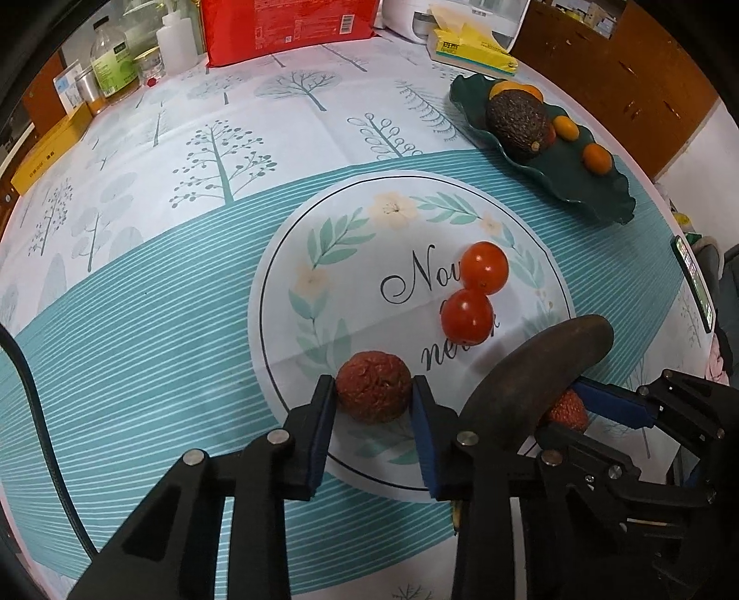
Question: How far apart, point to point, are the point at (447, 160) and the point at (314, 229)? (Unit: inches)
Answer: Approx. 4.8 in.

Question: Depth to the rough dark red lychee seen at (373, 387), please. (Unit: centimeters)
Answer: Approx. 10.7 cm.

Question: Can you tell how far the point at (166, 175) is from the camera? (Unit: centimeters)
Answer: Approx. 16.5 cm.

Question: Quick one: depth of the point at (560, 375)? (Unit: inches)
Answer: Approx. 4.3 in.

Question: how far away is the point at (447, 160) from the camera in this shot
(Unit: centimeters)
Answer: Approx. 19.3 cm.

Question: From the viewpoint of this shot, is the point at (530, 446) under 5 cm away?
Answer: No.

